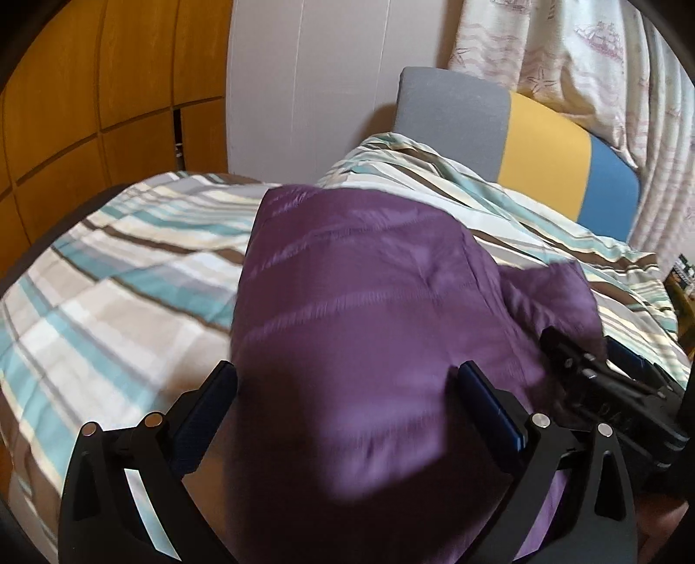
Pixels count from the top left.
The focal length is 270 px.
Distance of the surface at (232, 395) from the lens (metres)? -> ~0.100 metres.
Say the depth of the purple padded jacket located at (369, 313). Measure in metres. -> ~0.127 metres.
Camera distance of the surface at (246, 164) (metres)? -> ~1.281 metres.
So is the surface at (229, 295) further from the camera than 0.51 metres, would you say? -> No.
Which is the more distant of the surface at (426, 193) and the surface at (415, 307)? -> The surface at (426, 193).
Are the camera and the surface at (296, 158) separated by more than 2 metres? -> No.
